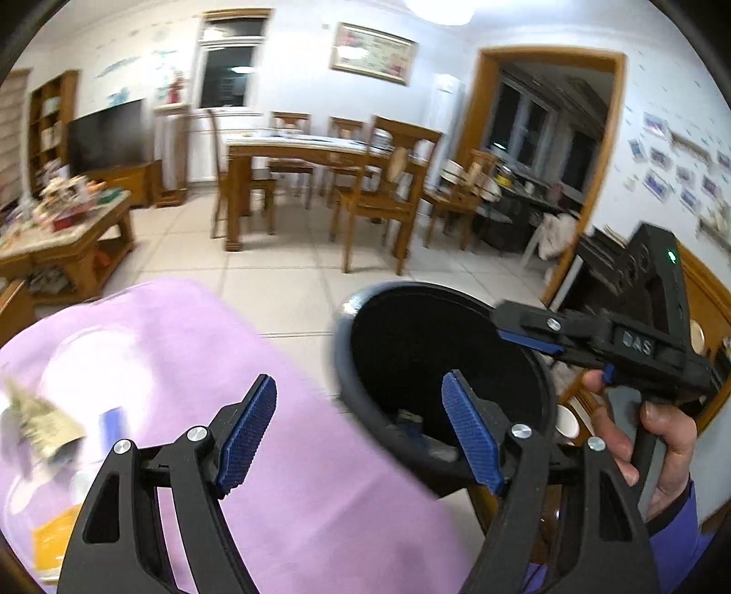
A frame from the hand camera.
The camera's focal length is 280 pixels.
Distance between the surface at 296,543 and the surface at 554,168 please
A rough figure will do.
Around 556 centimeters
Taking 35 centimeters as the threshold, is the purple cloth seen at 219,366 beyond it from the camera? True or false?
False
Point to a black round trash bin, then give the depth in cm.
347,357, 25 centimeters
